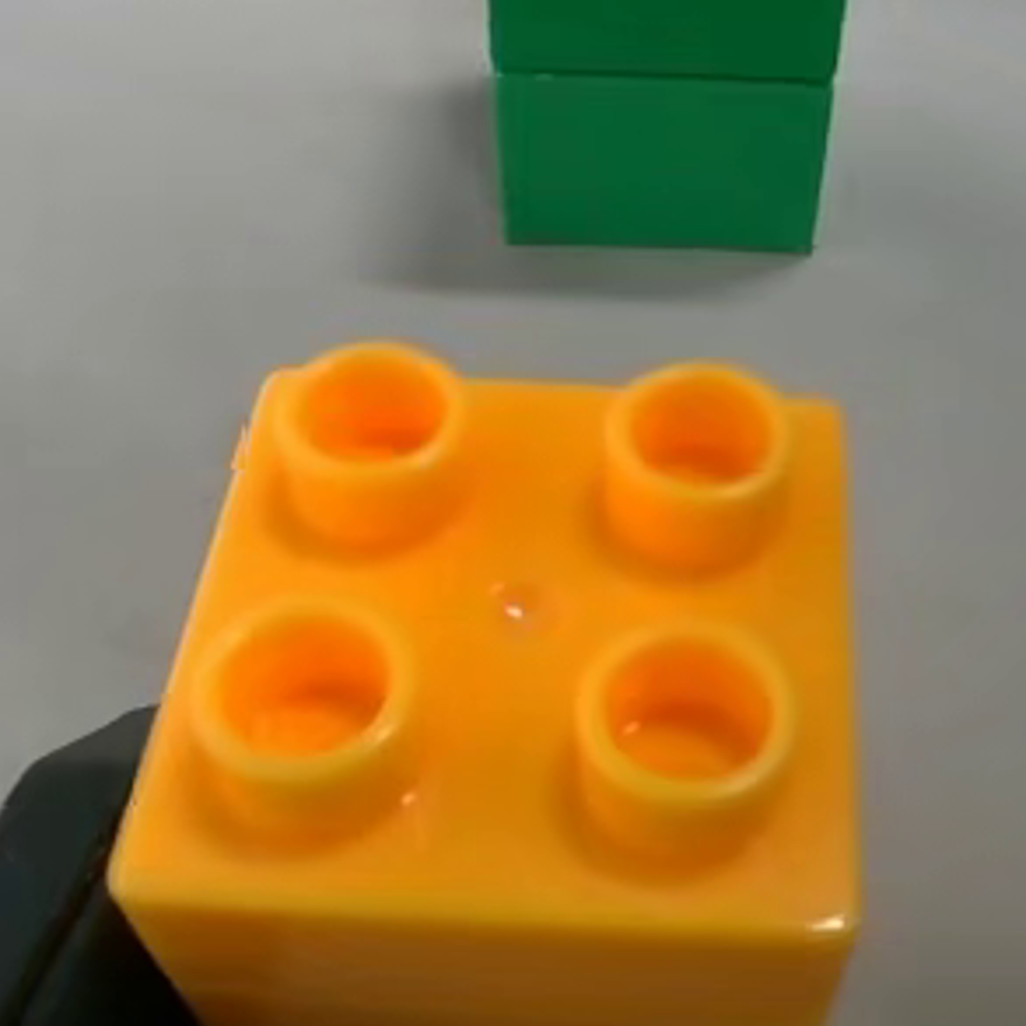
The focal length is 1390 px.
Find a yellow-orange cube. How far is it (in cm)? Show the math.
Location: (498, 796)
Opposite edges: (154, 738), (857, 784)
Apparent size = √((857 − 154)² + (784 − 738)²) = 705 px
True size ≈ 3.3 cm
Distance from the camera = focal length × true size ÷ apparent size = 1390 × 3.3 ÷ 705 = 6.5 cm
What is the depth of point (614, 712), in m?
0.064
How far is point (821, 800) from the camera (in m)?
0.063
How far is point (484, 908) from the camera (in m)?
0.059
